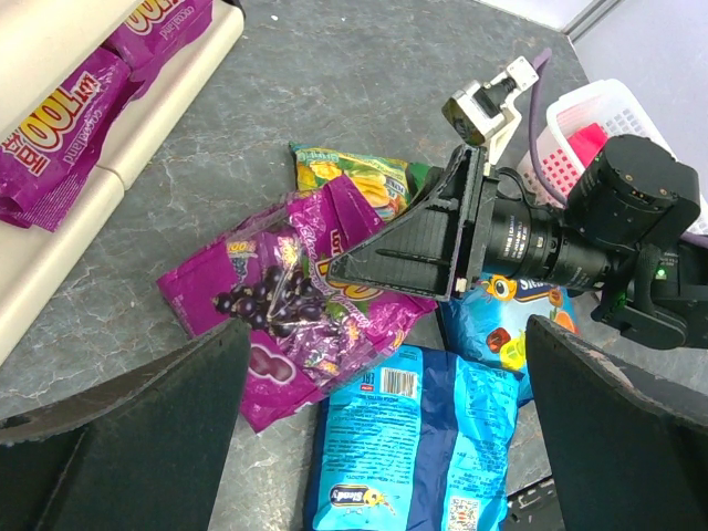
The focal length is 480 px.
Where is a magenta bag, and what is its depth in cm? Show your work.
Position in the image: (330, 326)
Edge pixels: (249, 220), (349, 378)
Apparent size = sqrt((349 - 249)^2 + (378 - 220)^2) = 187 px
Physical size: about 13.0 cm
Distance from the camera = focal length * physical size / apparent size = 480 * 13.0 / 187 = 33.4 cm
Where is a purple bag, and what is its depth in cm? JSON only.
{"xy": [23, 185], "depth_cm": 28.3}
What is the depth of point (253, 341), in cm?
31.6
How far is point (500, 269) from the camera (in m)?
0.340
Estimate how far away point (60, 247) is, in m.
0.318
